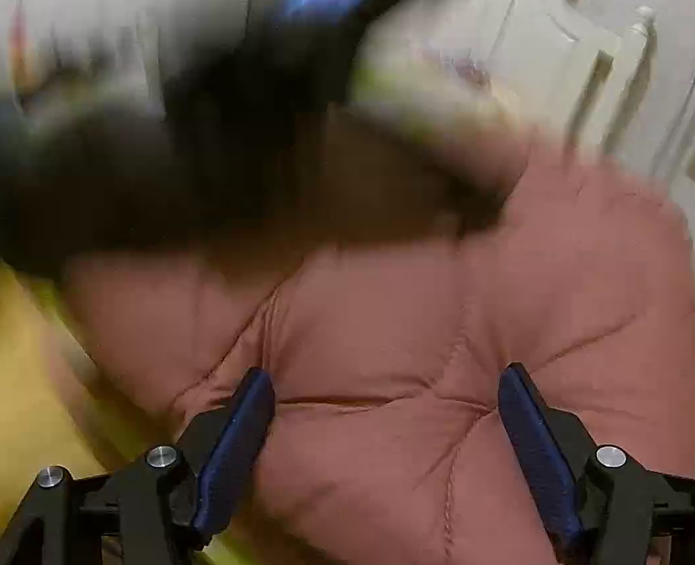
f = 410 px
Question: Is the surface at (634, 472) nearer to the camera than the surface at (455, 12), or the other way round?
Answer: The surface at (634, 472)

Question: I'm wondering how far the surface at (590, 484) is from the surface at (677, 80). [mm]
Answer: ~1302 mm

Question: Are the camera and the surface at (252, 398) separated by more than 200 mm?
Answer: No

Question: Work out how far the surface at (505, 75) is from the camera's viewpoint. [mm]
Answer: ~1134 mm

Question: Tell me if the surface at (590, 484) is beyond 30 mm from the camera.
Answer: Yes

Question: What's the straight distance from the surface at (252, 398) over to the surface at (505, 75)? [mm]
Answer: ~1356 mm

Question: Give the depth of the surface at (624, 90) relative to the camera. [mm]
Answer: ~877 mm

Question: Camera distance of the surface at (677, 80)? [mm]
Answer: ~782 mm

